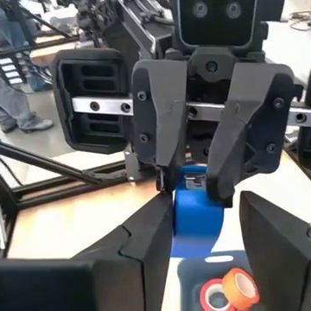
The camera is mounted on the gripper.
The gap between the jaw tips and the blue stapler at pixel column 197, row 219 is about 9 millimeters.
